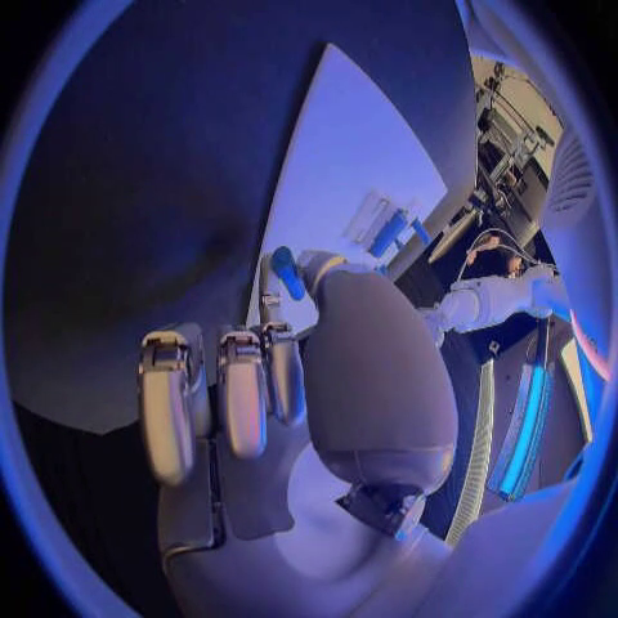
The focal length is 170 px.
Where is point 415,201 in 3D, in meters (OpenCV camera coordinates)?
(0.179, -0.139, 0.230)

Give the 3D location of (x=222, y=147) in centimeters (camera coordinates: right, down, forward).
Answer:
(-4.4, -6.7, 7.0)

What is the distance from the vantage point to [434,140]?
0.136 metres

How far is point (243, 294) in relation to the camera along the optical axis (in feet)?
0.574

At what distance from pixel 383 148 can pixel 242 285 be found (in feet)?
0.547

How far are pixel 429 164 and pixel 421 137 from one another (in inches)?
2.47

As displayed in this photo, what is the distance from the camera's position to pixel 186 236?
0.307ft

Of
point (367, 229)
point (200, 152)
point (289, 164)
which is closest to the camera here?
point (200, 152)

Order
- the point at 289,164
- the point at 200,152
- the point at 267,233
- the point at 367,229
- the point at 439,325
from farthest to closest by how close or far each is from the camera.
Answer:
the point at 439,325 > the point at 367,229 > the point at 267,233 > the point at 289,164 > the point at 200,152

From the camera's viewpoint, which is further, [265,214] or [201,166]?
[265,214]

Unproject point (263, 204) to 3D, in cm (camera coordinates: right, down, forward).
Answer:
(-3.0, -5.9, 11.3)

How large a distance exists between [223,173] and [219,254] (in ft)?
0.174

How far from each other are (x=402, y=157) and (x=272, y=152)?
0.140m

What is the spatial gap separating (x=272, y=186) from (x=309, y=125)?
4.0cm

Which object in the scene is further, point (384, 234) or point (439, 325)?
point (439, 325)

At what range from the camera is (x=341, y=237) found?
0.200 m

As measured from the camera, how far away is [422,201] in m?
0.248

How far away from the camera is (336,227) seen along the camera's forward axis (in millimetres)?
179

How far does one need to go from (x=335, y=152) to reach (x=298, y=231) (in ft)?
0.208

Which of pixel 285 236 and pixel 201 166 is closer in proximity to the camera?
pixel 201 166

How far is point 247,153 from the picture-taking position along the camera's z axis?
0.265 ft

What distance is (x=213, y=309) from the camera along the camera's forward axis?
6.37 inches

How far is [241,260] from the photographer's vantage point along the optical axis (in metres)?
0.141
